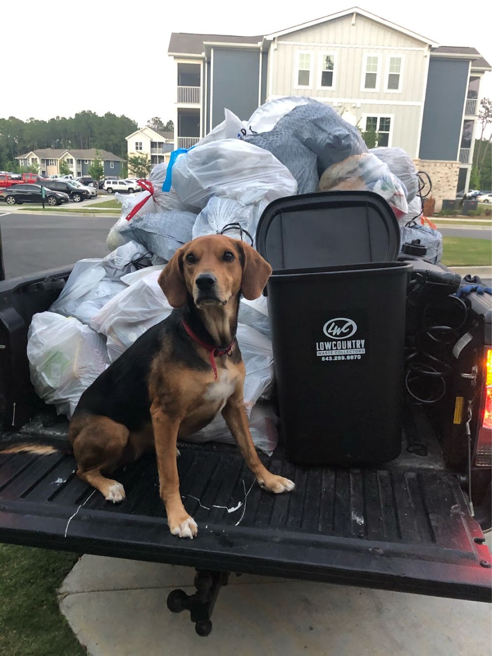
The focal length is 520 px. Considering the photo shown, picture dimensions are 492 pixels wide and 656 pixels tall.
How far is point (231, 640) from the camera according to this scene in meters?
2.19

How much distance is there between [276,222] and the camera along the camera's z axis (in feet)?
8.89

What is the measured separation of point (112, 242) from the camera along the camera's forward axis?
13.1 ft

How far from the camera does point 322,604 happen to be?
2.40 metres

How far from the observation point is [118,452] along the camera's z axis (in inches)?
85.1

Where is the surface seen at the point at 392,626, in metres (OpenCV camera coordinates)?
(0.63, 1.30, 2.28)

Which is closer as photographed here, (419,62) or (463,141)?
(419,62)

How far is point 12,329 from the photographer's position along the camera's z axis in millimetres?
2371

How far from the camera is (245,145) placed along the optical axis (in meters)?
3.32

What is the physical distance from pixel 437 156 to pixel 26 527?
31605 millimetres

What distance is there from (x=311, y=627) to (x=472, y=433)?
1.10m

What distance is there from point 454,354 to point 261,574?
1.11 m

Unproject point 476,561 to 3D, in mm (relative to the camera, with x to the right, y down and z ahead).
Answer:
(708, 718, 1610)

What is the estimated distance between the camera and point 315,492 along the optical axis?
6.70ft

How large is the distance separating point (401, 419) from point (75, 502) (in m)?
1.34

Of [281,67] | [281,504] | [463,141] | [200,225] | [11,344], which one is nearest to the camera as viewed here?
[281,504]

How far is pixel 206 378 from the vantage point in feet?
6.64

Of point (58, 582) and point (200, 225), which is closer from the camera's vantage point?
point (58, 582)

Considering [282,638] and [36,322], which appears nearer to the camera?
[282,638]

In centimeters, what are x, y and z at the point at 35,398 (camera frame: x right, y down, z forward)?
(-105, 35, 261)

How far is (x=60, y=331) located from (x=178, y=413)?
3.03ft

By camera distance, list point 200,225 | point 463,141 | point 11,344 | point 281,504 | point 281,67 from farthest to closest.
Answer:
1. point 463,141
2. point 281,67
3. point 200,225
4. point 11,344
5. point 281,504

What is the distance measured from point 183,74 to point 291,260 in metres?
33.7
